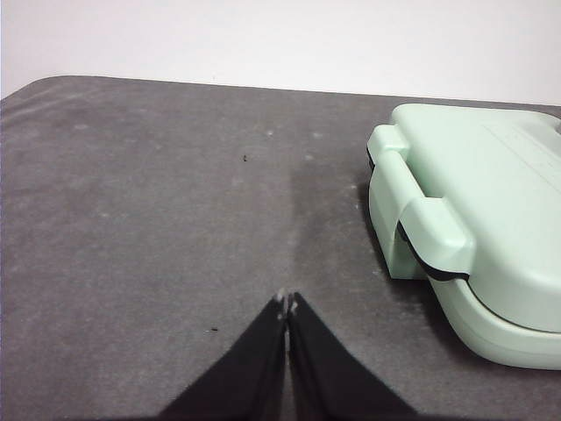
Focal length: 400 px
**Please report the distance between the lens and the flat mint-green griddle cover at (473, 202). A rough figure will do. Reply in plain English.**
Roughly 24 centimeters.

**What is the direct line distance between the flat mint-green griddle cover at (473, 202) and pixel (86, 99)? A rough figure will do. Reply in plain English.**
Estimated: 55 centimeters.

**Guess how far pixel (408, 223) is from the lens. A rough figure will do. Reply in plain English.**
Estimated at 25 centimeters.

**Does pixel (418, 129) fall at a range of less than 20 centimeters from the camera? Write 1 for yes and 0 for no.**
0

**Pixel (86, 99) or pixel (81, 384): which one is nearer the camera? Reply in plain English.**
Should be pixel (81, 384).

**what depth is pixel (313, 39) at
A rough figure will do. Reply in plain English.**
It's about 65 centimeters away.

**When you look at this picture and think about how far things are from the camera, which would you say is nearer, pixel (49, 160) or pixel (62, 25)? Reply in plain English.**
Pixel (49, 160) sits closer.

